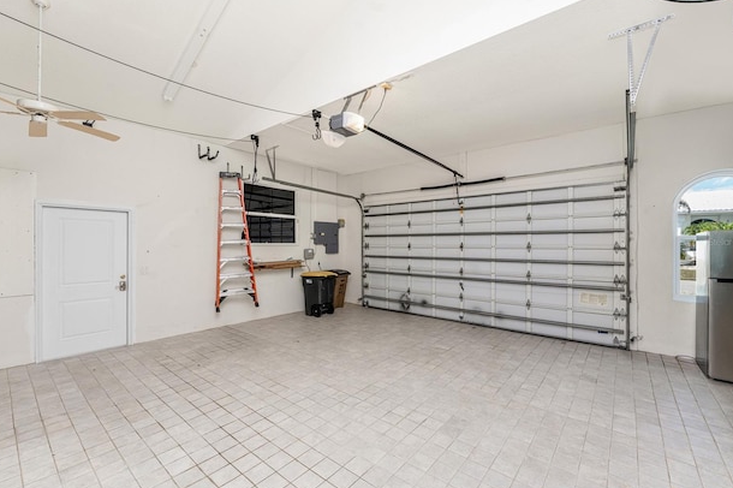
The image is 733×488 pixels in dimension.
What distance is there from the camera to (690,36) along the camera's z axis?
2.61 meters

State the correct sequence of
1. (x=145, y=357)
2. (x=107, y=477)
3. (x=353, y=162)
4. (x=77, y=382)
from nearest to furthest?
(x=107, y=477) → (x=77, y=382) → (x=145, y=357) → (x=353, y=162)

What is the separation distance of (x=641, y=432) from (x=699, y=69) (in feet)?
11.6

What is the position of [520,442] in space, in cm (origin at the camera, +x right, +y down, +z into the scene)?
(117, 150, 235)

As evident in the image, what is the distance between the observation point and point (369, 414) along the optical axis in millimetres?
2759

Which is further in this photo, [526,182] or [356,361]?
[526,182]

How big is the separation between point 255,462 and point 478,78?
3979mm

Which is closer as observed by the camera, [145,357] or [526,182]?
[145,357]

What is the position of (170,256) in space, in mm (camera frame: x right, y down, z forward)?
(-3201, 203, 5046)

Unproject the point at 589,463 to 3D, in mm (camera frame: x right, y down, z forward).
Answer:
(1526, 1500, 2129)

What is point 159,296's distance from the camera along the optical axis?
4.91 meters

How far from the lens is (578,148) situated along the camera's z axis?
16.0 ft

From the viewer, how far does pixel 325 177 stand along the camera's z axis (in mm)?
7682

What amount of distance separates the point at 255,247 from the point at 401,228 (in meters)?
3.19

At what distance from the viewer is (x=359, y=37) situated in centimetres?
340

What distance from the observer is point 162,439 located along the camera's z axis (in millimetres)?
2406

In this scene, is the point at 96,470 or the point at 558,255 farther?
the point at 558,255

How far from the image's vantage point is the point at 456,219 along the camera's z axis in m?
6.23

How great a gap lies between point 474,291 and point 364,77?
433 cm

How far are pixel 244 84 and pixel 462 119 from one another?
3069mm

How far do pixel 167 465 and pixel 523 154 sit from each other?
6089 mm

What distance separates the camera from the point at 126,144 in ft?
14.9

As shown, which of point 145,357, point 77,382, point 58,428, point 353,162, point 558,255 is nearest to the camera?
point 58,428
